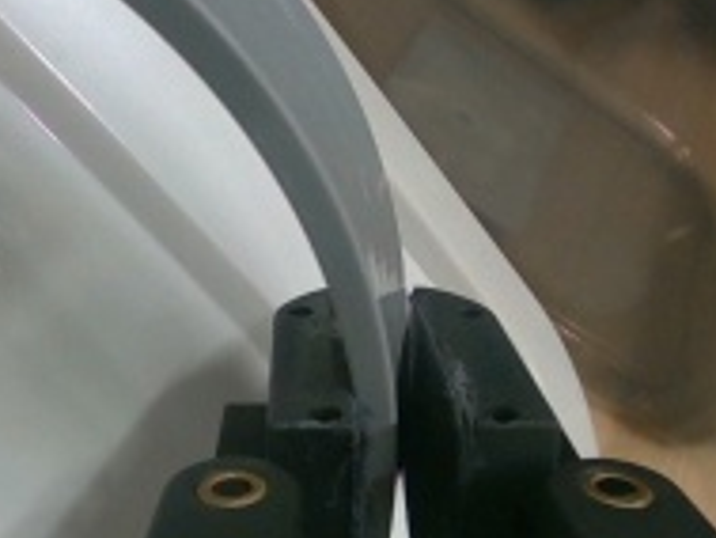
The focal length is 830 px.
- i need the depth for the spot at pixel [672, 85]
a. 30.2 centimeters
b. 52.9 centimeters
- a
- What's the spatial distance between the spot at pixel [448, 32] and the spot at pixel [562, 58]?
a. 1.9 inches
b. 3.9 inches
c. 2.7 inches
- a
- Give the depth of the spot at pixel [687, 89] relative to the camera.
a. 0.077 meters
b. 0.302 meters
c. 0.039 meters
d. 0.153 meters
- b
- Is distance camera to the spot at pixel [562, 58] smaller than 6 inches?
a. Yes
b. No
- b
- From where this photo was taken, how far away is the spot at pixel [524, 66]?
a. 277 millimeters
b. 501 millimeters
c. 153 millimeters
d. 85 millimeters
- a
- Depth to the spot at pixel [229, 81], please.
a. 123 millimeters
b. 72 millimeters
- b
